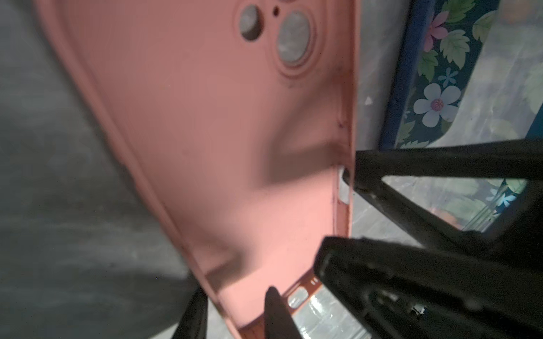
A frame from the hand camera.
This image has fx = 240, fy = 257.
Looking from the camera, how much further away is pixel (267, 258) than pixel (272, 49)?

Roughly 3.8 centimeters.

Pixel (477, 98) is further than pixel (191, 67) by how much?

15.5 centimeters.

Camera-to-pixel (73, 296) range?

The camera is 6.0 centimeters from pixel (73, 296).

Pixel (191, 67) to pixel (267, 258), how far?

About 8.1 centimeters.

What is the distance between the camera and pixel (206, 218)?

7.9 centimeters or so.

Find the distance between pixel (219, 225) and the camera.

Depth: 8.4 centimeters.

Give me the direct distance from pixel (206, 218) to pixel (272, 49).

I get 5.4 centimeters.

